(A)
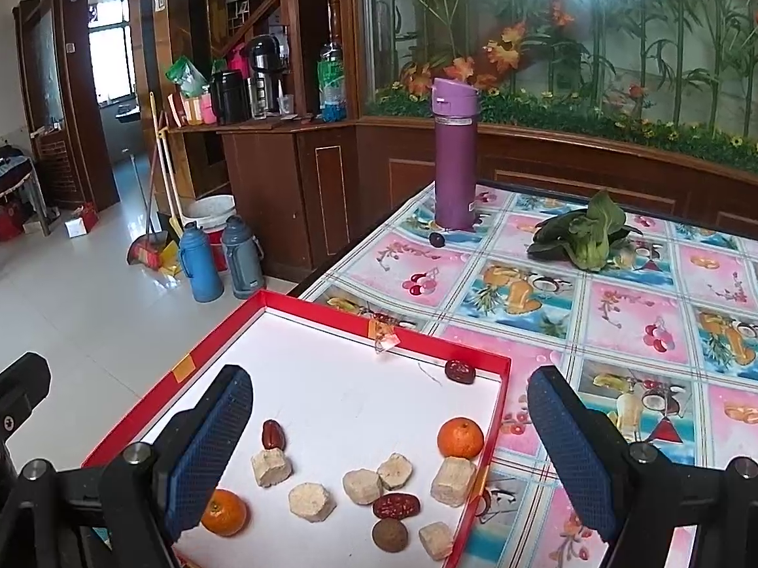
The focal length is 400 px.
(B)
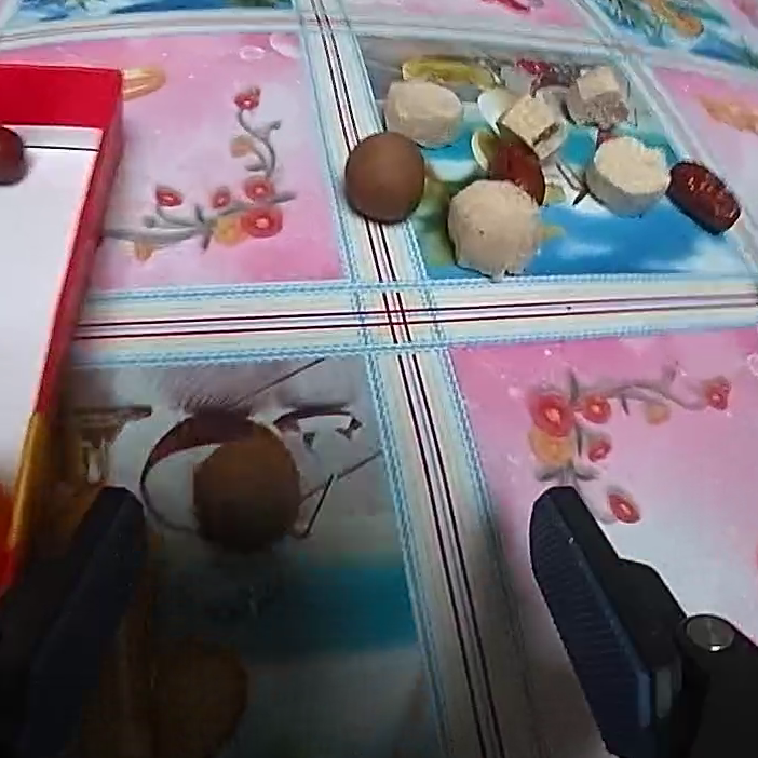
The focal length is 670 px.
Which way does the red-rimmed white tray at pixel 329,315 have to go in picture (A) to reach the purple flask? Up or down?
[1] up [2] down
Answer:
[1]
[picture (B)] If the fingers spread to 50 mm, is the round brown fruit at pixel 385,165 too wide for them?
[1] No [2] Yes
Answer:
[1]
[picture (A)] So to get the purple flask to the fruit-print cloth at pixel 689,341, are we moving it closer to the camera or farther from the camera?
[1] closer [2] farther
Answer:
[1]
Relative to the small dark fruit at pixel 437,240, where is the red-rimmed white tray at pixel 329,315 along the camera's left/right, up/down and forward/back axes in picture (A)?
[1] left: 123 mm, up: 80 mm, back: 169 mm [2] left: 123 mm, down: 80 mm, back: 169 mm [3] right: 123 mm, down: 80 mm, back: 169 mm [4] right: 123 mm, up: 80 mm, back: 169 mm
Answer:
[2]
